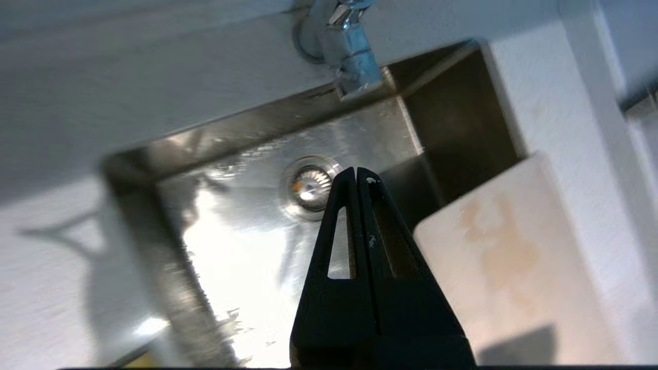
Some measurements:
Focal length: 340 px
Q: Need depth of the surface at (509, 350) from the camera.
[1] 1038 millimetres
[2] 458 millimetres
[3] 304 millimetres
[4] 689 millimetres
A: 2
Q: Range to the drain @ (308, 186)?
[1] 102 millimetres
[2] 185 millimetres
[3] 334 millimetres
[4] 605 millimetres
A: 4
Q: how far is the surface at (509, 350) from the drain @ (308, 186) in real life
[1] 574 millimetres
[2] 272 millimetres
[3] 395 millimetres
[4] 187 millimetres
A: 3
